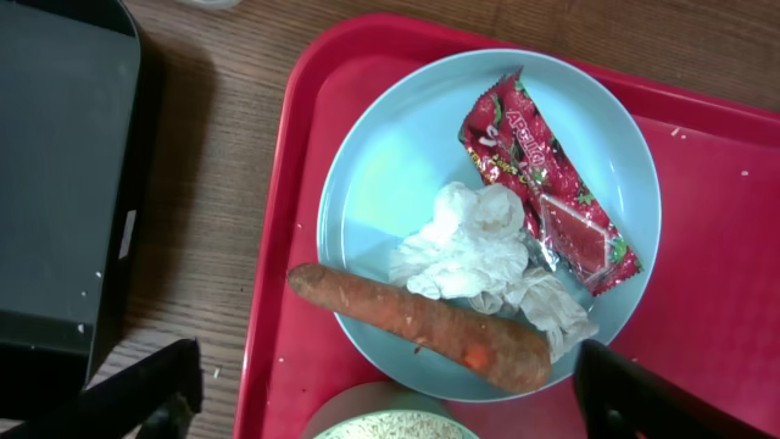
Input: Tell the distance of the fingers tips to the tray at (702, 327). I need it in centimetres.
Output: Roughly 25.9 centimetres.
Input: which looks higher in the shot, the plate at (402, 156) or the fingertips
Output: The plate at (402, 156) is higher in the shot.
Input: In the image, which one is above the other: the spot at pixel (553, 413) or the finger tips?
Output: In the image, the finger tips are above the spot at pixel (553, 413).
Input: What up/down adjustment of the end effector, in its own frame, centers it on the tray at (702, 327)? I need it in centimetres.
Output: Go 10.1 centimetres down.
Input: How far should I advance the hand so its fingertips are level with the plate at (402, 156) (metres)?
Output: About 0.132 metres along the axis.
